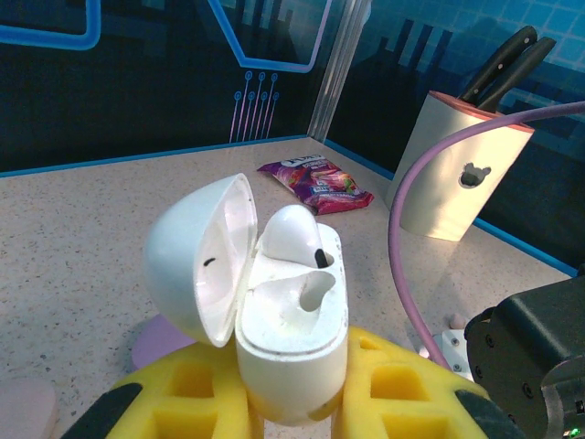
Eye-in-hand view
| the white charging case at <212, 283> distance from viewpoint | 6.5 centimeters |
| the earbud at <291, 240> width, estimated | 1.3 centimeters |
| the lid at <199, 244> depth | 6.0 centimeters |
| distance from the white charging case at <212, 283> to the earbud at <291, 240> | 2.1 centimeters |
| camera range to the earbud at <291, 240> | 7.8 centimeters |
